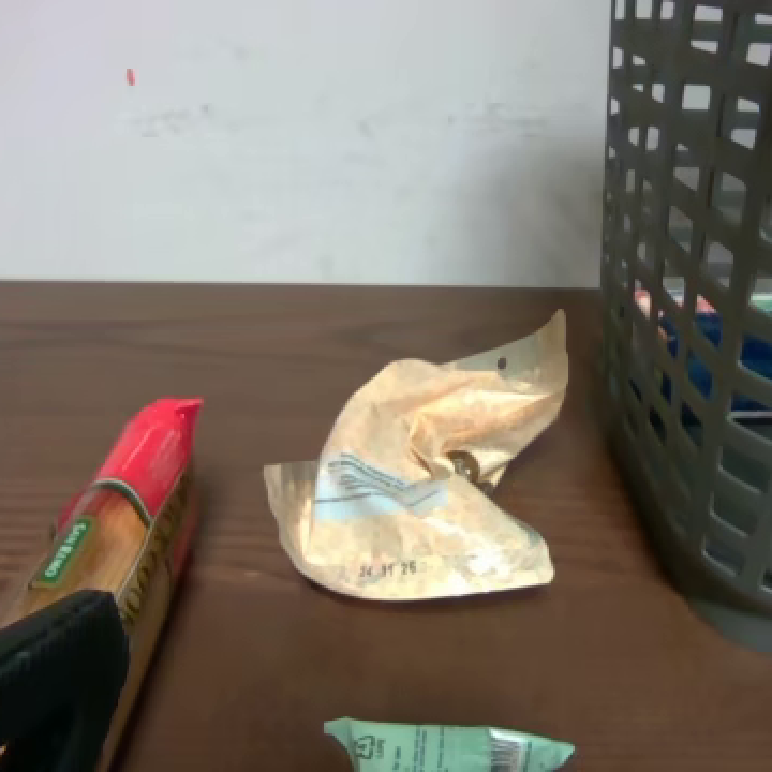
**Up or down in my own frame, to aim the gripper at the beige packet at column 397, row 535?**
For pointing at the beige packet at column 397, row 535, the required vertical shift in the gripper frame is down.

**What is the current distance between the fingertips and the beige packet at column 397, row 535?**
The fingertips are 21 cm from the beige packet at column 397, row 535.

